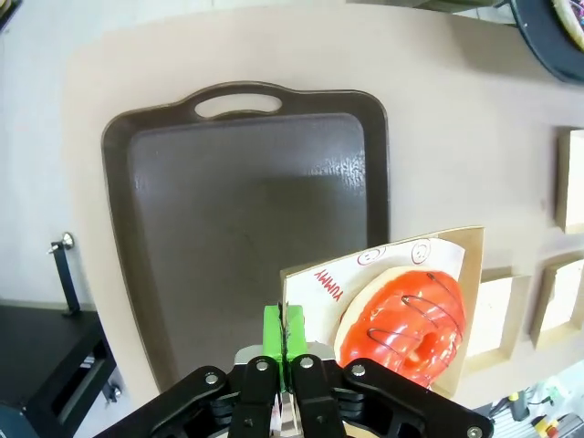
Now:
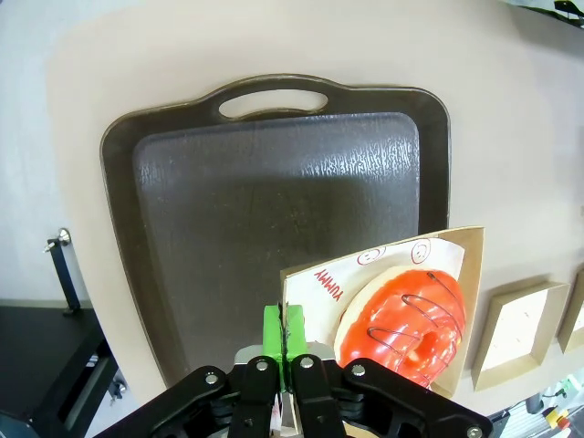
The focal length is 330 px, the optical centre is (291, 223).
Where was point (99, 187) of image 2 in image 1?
[99, 174]
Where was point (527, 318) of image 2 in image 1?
[491, 310]
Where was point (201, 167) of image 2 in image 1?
[180, 158]
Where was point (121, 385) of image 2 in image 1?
[117, 389]
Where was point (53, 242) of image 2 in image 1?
[56, 245]
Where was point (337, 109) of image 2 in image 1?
[290, 111]
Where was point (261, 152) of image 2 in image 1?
[228, 146]
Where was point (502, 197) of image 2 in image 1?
[451, 189]
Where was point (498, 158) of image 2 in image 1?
[445, 152]
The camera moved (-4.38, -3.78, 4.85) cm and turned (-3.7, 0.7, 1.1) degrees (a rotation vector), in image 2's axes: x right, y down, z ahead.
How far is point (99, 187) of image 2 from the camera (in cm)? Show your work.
Same point in image 1: (99, 174)
Lens distortion: too large to triangulate
Depth by eye ≈ 26.7 cm
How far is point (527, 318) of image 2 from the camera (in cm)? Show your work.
Same point in image 1: (491, 310)
Lens distortion: too large to triangulate
Depth by eye ≈ 35.7 cm
